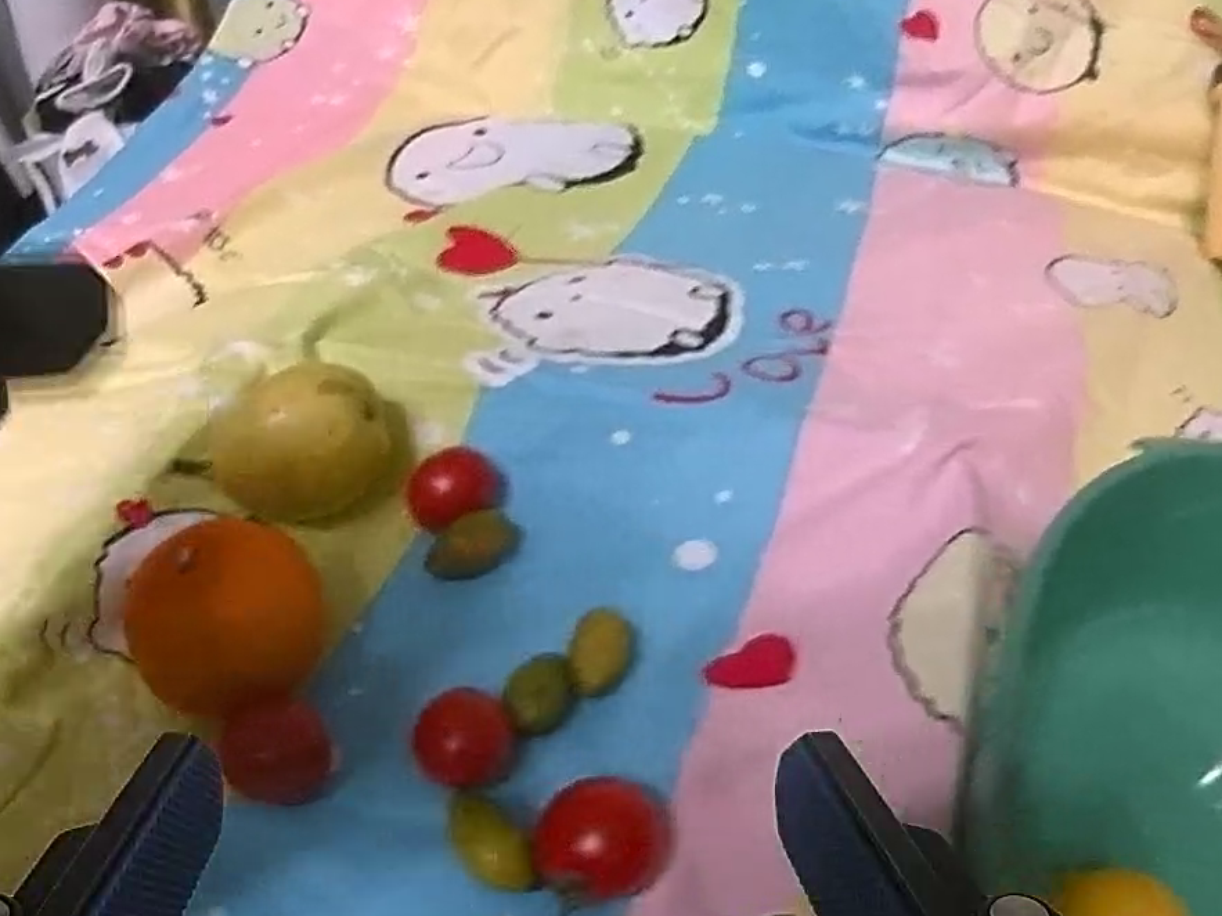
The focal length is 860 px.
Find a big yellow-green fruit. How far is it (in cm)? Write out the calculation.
Position in the image: (305, 444)
Opposite edges: (235, 501), (375, 389)
Span in the image = √((375 - 235)² + (501 - 389)²) = 179 px
Actual span ≈ 6.5 cm
Distance = focal length · actual span / span in the image = 860 · 6.5 / 179 = 31.2 cm
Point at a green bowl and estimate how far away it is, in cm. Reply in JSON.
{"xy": [1167, 718], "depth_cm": 20.1}
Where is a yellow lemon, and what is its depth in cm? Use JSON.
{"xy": [1120, 907], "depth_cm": 13.5}
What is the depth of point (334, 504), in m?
0.30
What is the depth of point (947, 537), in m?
0.24
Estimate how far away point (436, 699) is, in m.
0.23
